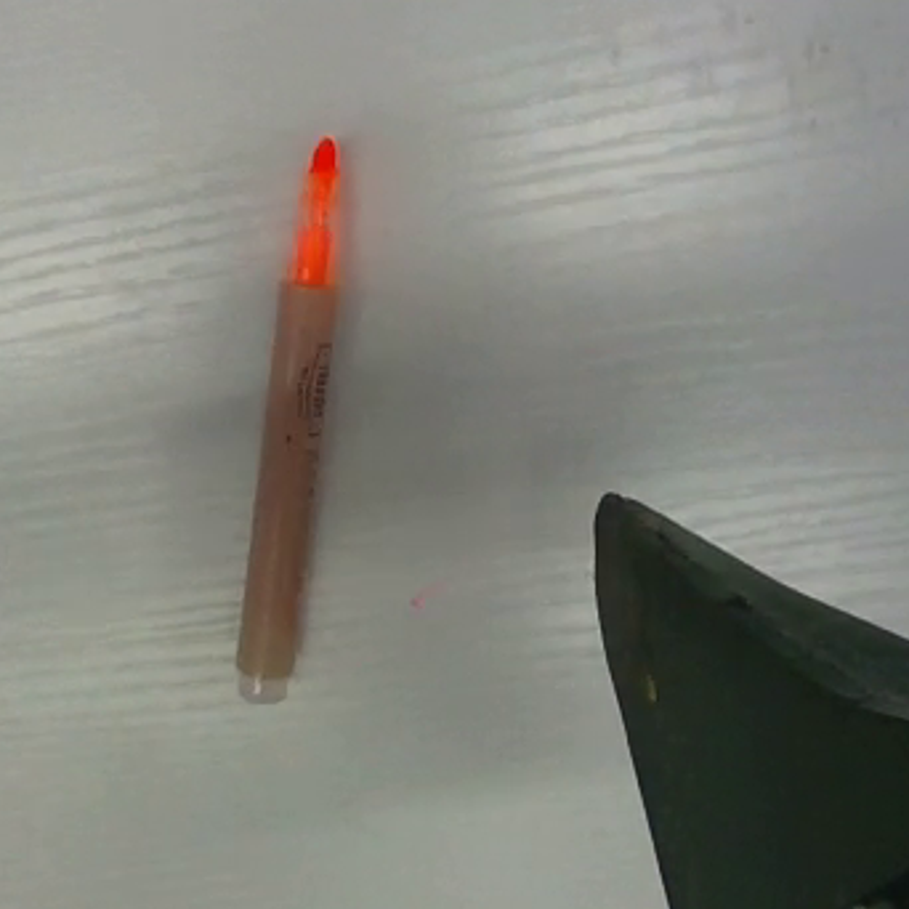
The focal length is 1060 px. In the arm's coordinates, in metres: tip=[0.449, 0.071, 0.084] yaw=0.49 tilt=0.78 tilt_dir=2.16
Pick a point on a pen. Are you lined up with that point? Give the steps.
Pen: pixel (285, 493)
Going straight down, the gripper lands at: (321, 471)
Offset right in the picture ≈ -0.006 m
Offset up in the picture ≈ -0.003 m
Picture right, in the arm's axes = (cos(yaw), sin(yaw)) = (cos(0.49), sin(0.49)) = (0.882, 0.471)
Picture up, in the arm's axes = (-sin(yaw), cos(yaw)) = (-0.471, 0.882)
Move = offset right × picture right + offset up × picture up = -0.006 × (0.882, 0.471) + (-0.003) × (-0.471, 0.882) = (-0.004, -0.005) m
Goal = tip + move = (0.449, 0.071) + (-0.004, -0.005) = (0.445, 0.066) m
Length of the move = √((-0.004)² + (-0.005)²) = 0.006 m
Lined up (within 0.02 m)? 0.006 < 0.02, so yes
